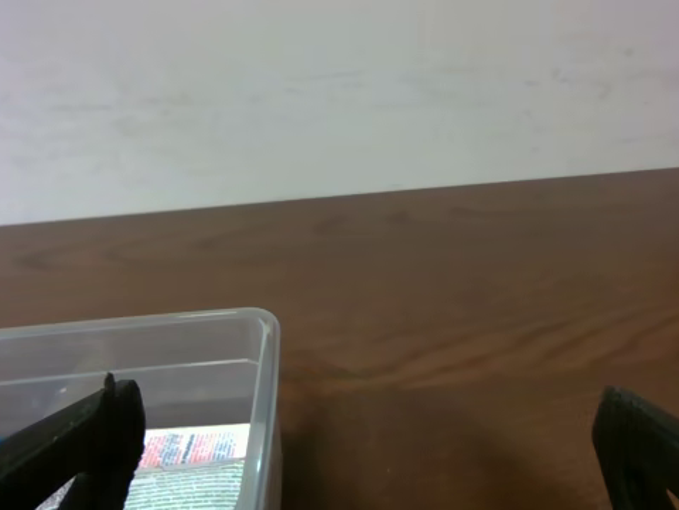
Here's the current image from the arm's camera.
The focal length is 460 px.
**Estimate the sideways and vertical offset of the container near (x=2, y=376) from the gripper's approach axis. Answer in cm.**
22.7 cm to the left / 11.4 cm down

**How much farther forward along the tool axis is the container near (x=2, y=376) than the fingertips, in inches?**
5.9 in

